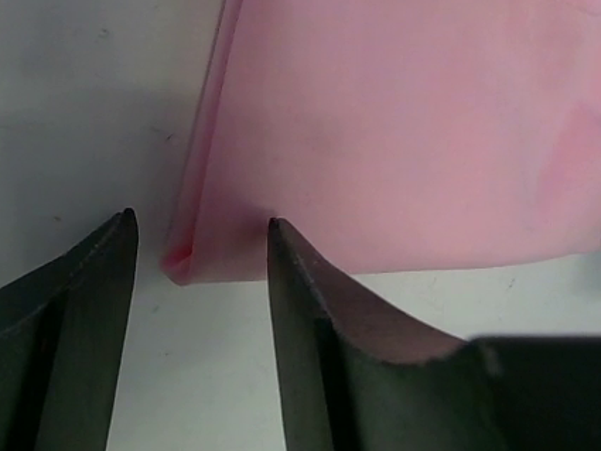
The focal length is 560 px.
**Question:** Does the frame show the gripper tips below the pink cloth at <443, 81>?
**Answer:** yes

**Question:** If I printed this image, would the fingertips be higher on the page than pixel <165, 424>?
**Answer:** yes

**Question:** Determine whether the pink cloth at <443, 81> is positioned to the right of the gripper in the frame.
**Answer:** yes

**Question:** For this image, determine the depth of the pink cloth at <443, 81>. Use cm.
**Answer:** 18.8 cm

